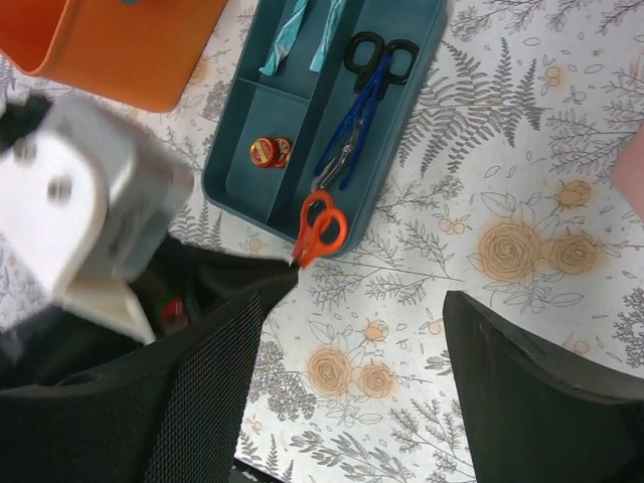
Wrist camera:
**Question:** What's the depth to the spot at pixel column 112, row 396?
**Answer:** ~63 millimeters.

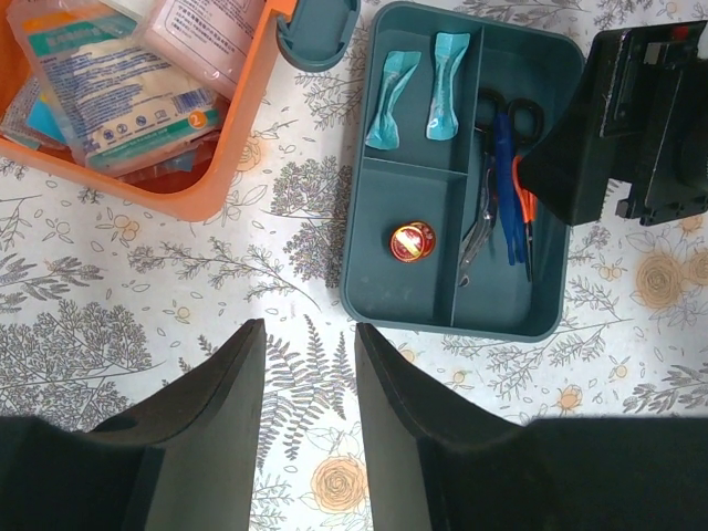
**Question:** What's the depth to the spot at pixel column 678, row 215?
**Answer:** ~275 millimeters.

